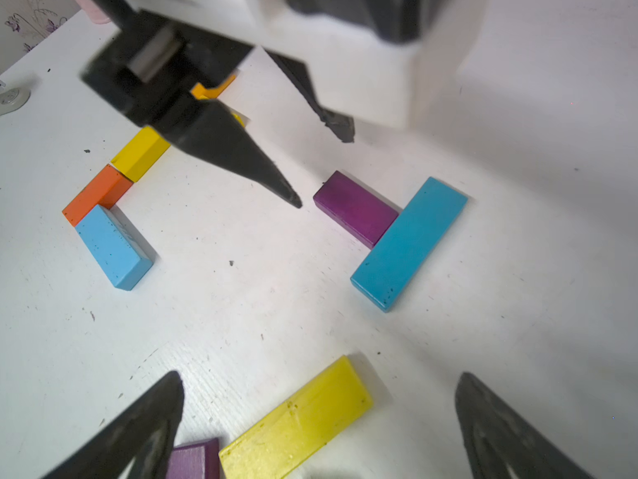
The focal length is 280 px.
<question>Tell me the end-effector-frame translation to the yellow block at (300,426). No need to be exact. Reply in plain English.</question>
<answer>Seen from the gripper's frame, the fingertips reach the yellow block at (300,426) by moving 7 millimeters to the left, 75 millimeters down and 32 millimeters forward.</answer>
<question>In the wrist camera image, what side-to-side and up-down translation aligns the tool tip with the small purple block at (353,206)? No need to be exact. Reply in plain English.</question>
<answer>Aligning the claw with the small purple block at (353,206) in the gripper's own frame takes 29 millimeters to the right and 10 millimeters up.</answer>
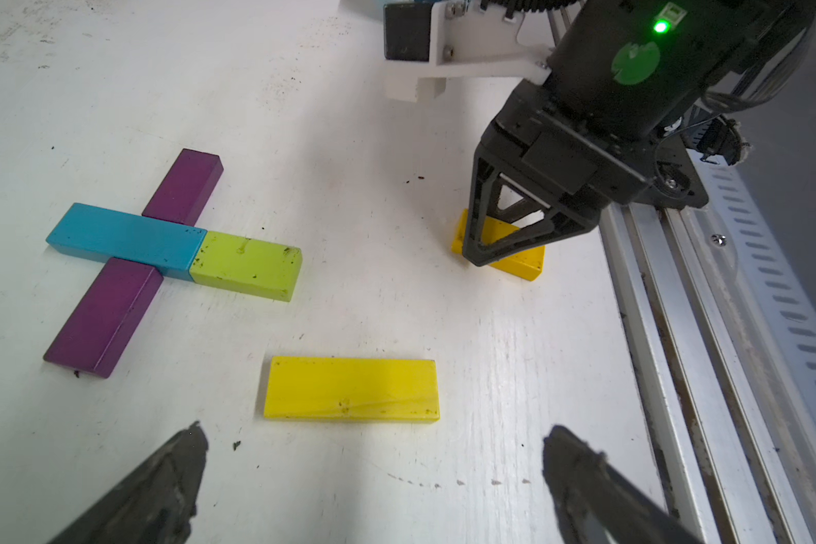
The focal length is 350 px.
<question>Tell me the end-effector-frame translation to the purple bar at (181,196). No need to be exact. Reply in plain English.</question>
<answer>Seen from the gripper's frame, the fingertips reach the purple bar at (181,196) by moving 131 millimeters to the left, 11 millimeters up and 163 millimeters forward.</answer>
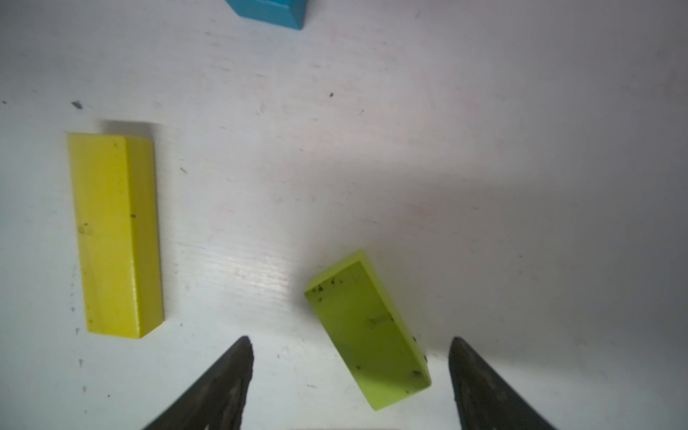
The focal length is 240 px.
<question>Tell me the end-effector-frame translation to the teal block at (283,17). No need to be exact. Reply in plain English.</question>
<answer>Seen from the gripper's frame, the fingertips reach the teal block at (283,17) by moving 25 millimeters to the left, 110 millimeters up and 52 millimeters forward.</answer>
